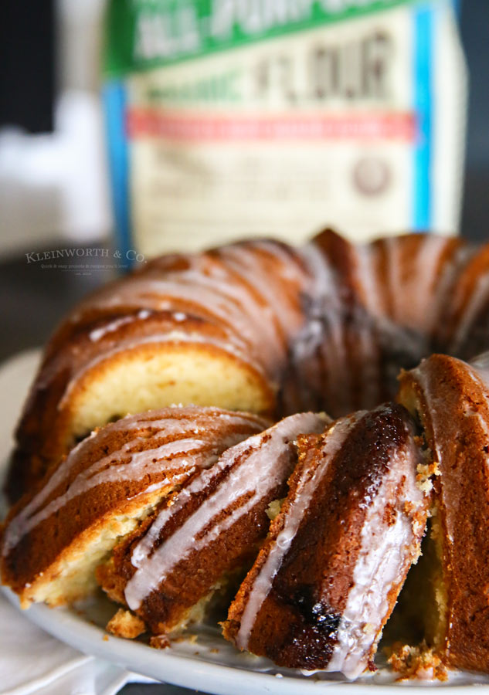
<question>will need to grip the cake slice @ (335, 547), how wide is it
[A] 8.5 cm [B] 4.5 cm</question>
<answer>[B] 4.5 cm</answer>
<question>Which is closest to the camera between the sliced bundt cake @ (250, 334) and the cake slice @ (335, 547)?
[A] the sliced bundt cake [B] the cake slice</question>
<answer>[B] the cake slice</answer>
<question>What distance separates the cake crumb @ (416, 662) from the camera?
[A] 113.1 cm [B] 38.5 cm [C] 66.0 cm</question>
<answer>[B] 38.5 cm</answer>
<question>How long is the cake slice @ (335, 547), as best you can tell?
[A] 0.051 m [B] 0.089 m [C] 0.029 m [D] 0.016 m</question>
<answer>[B] 0.089 m</answer>
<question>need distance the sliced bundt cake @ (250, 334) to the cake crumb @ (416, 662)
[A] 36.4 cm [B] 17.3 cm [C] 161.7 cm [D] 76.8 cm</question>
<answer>[B] 17.3 cm</answer>
